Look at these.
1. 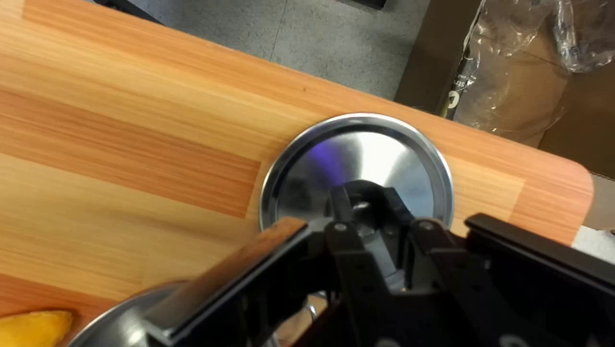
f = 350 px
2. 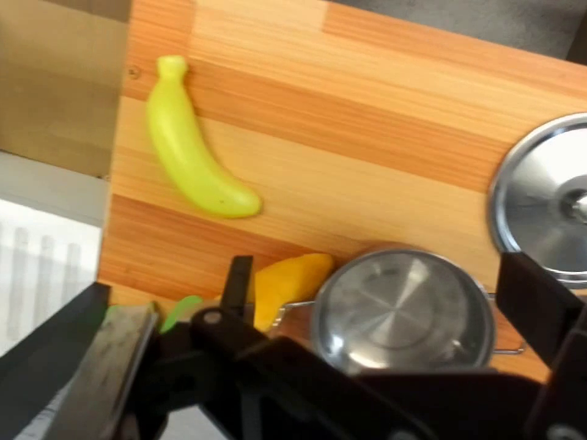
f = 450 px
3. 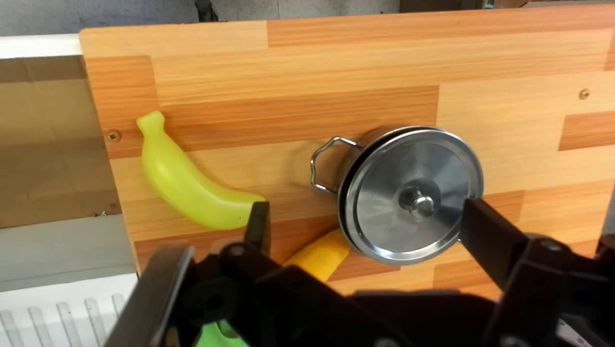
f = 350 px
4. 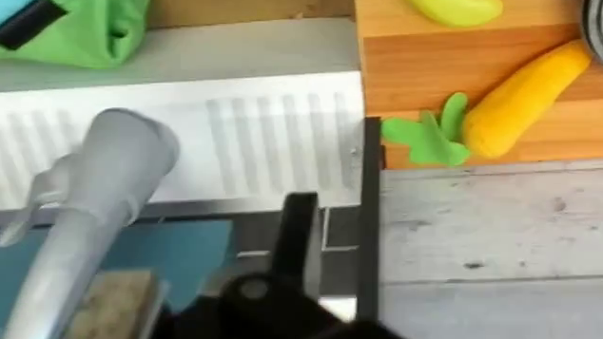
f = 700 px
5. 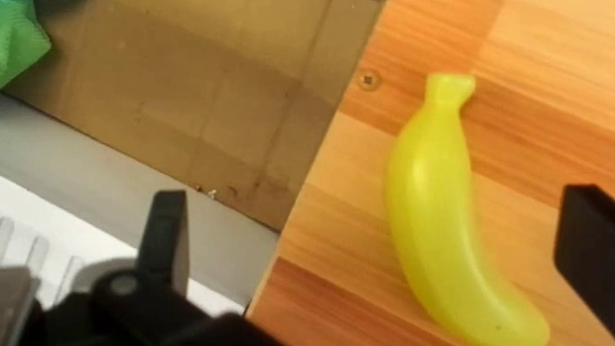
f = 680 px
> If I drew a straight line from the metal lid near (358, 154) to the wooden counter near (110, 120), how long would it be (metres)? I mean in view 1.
approx 0.118 metres
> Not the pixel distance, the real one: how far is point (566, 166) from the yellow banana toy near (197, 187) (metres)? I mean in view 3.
About 0.288 metres, straight-line.
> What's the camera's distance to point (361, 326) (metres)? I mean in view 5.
0.263 metres, roughly.
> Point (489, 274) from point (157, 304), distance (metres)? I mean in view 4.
The distance is about 0.339 metres.
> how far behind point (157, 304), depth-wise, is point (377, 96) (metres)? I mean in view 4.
Around 0.377 metres deeper.
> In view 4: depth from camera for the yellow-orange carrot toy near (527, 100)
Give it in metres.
The yellow-orange carrot toy near (527, 100) sits about 0.446 metres away.
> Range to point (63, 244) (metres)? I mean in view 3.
0.292 metres, roughly.
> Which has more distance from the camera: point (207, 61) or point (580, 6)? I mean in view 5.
Point (207, 61).
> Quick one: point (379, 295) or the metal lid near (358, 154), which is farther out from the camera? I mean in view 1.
The metal lid near (358, 154), it's more distant.
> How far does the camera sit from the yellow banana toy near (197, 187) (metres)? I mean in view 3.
Maybe 0.215 metres.
